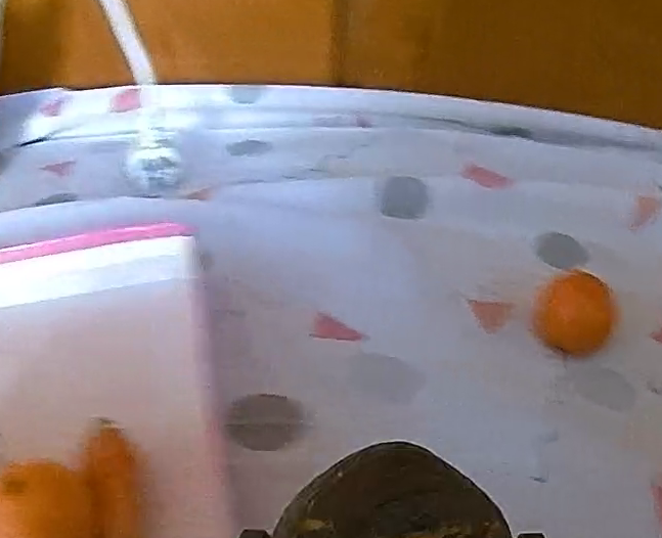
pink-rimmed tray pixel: (x=191, y=327)
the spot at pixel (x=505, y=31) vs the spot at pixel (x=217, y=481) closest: The spot at pixel (x=217, y=481)
